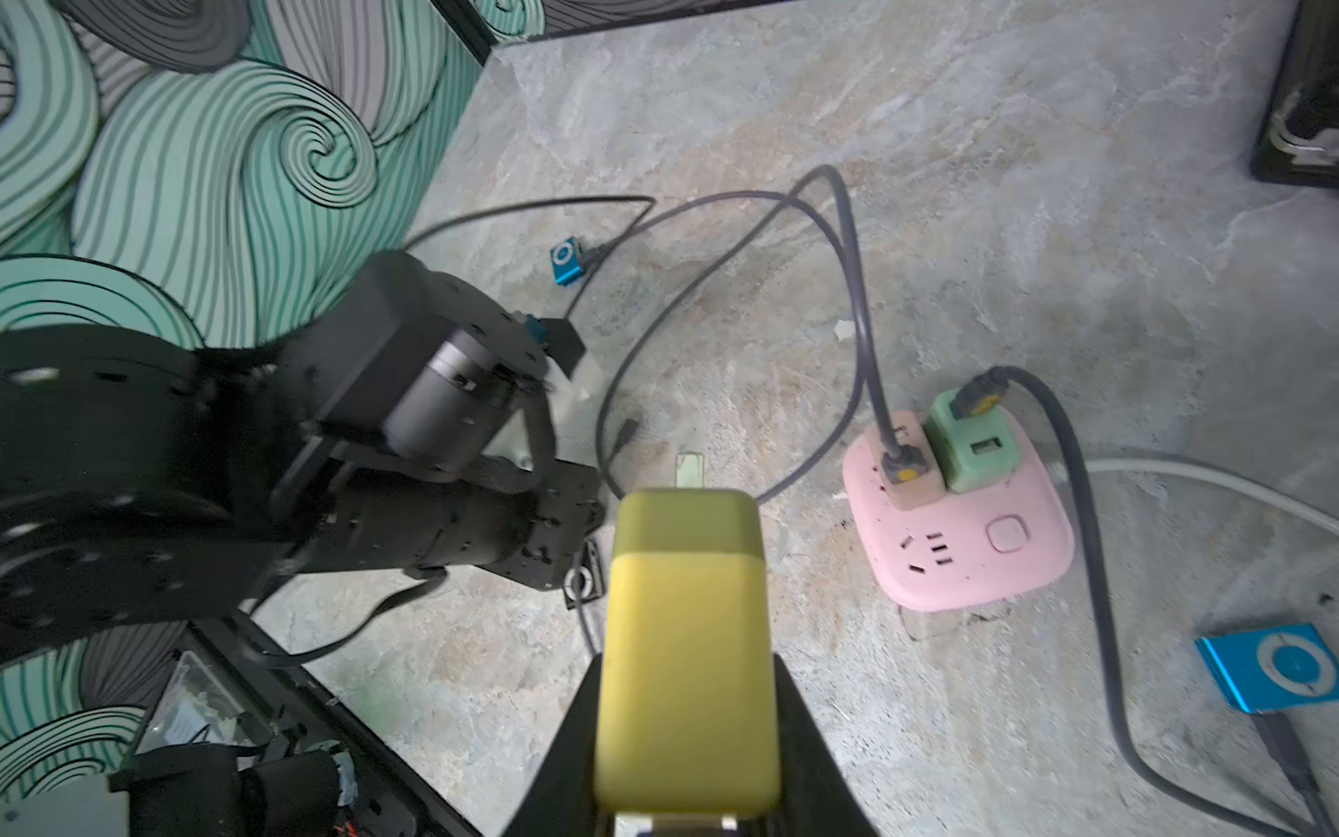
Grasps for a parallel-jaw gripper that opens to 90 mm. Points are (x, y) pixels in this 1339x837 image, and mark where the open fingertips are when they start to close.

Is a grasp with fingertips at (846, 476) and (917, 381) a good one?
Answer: Yes

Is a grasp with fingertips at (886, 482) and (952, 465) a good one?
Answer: No

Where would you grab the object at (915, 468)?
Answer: [[829, 338], [898, 318]]

